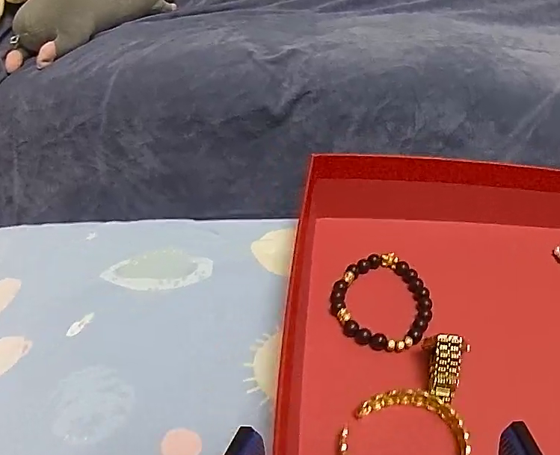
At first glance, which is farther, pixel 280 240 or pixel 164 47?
pixel 164 47

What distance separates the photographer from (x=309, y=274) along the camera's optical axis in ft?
0.869

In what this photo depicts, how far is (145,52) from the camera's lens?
2.570 feet

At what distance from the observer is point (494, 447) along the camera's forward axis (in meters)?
0.169

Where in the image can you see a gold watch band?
(447,365)

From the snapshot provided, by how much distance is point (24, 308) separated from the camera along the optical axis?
27.5 centimetres

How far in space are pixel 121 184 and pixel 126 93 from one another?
0.168m

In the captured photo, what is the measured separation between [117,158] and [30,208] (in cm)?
26.0

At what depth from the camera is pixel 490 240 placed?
28.6 centimetres

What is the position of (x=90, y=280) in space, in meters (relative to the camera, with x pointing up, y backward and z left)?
(-0.029, -0.289, 0.127)

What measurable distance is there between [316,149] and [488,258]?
1.632 ft

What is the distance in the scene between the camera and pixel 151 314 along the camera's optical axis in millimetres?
258

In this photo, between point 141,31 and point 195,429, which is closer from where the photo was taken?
point 195,429

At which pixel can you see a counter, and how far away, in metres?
(8,356), 0.242 metres

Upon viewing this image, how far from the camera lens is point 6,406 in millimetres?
212

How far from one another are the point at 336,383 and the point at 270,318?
5.6cm

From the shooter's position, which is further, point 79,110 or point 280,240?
point 79,110

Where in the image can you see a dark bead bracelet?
(382, 302)

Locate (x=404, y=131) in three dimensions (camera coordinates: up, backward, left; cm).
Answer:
(15.5, -69.8, -18.6)

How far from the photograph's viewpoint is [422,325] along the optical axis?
22.6 centimetres

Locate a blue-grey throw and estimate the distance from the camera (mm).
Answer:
(419, 28), 788 mm
